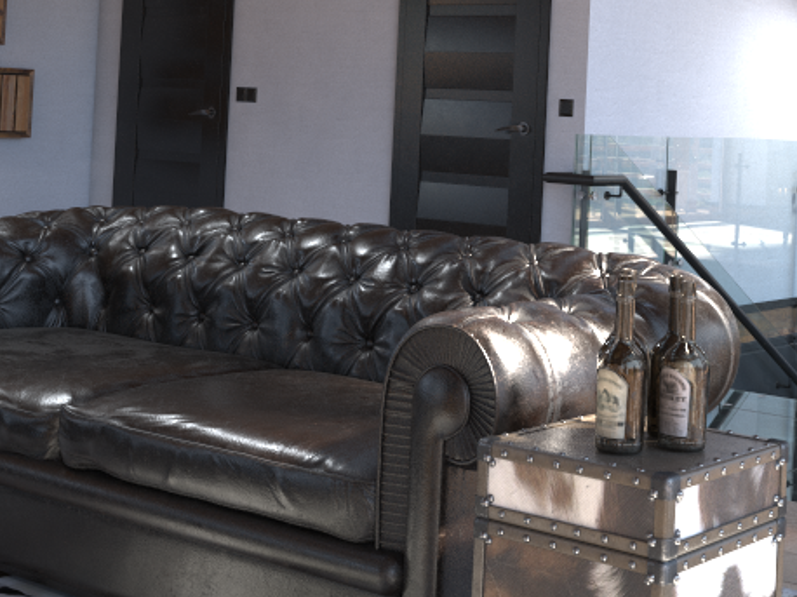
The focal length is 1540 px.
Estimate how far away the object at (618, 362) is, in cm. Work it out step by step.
Edge pixels: (626, 270), (618, 454)
Actual size: about 31.2 cm
Apparent size = sqrt((626 - 618)^2 + (454 - 270)^2) = 184 px
Depth = focal length * actual size / apparent size = 1540 * 31.2 / 184 = 261.1 cm
